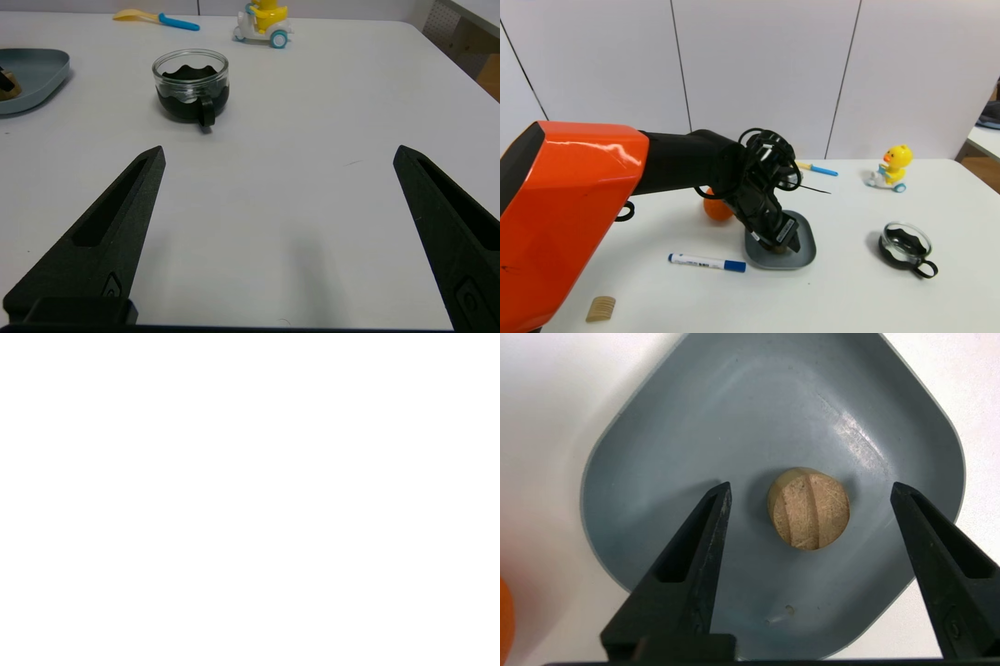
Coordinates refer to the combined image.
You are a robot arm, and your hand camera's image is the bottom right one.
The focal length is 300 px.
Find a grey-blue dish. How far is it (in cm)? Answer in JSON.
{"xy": [677, 425], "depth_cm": 12.0}
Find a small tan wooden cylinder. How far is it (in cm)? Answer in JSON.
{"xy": [809, 508], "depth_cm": 11.1}
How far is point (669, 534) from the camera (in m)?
0.128
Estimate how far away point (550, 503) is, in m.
0.124
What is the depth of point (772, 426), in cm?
13.0
